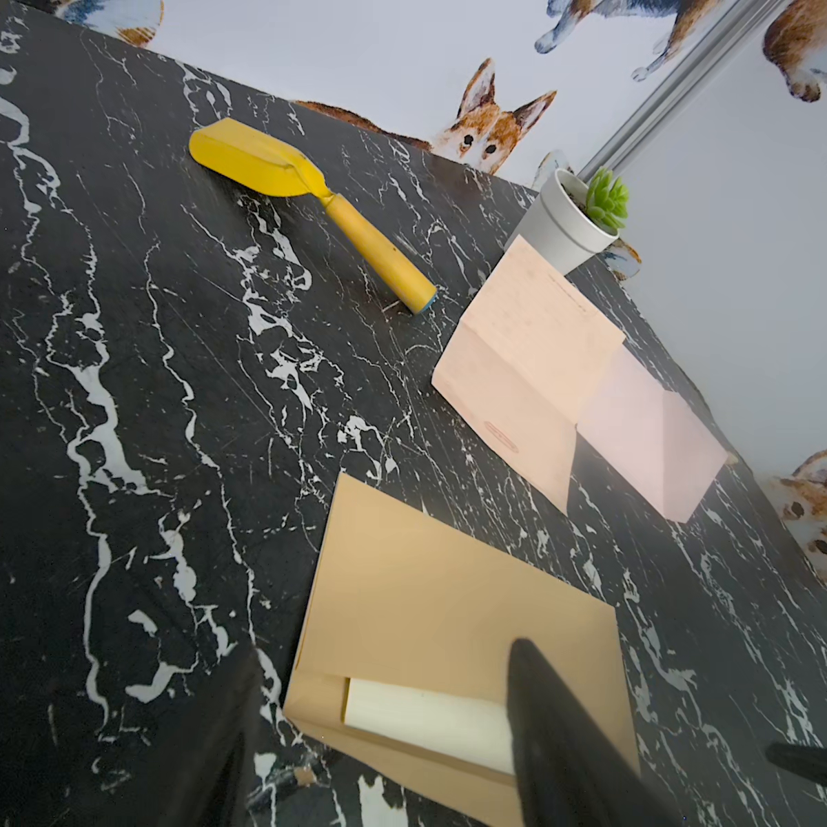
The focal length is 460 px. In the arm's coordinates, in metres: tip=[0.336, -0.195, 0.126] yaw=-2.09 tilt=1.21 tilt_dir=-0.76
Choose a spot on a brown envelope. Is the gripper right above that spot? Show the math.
Brown envelope: pixel (422, 601)
Where the gripper would land: (222, 724)
Offset right in the image ≈ 0.091 m
Offset up in the image ≈ 0.056 m
Image right, in the arm's axes = (cos(yaw), sin(yaw)) = (cos(-2.09), sin(-2.09)) = (-0.496, -0.868)
Image up, in the arm's axes = (-sin(yaw), cos(yaw)) = (0.868, -0.496)
Move = offset right * image right + offset up * image up = 0.091 * (-0.496, -0.868) + 0.056 * (0.868, -0.496) = (0.003, -0.107) m
Target = tip + move = (0.336, -0.195) + (0.003, -0.107) = (0.339, -0.302) m
Distance to move = sqrt(0.003^2 + (-0.107)^2) = 0.107 m
Lined up (within 0.02 m)? 0.107 >= 0.02, so no
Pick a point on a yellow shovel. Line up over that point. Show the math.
Yellow shovel: pixel (242, 153)
Where the gripper would land: (222, 724)
Offset right in the image ≈ -0.061 m (as if seen from straight overhead; perspective puts the point's pixel right of the landing spot)
Offset up in the image ≈ 0.299 m
Image right, in the arm's axes = (cos(yaw), sin(yaw)) = (cos(-2.09), sin(-2.09)) = (-0.496, -0.868)
Image up, in the arm's axes = (-sin(yaw), cos(yaw)) = (0.868, -0.496)
Move = offset right * image right + offset up * image up = -0.061 * (-0.496, -0.868) + 0.299 * (0.868, -0.496) = (0.290, -0.095) m
Target = tip + move = (0.336, -0.195) + (0.290, -0.095) = (0.626, -0.290) m
Distance to move = sqrt(0.290^2 + (-0.095)^2) = 0.305 m
Lined up before the move (within 0.02 m)? 0.305 >= 0.02, so no
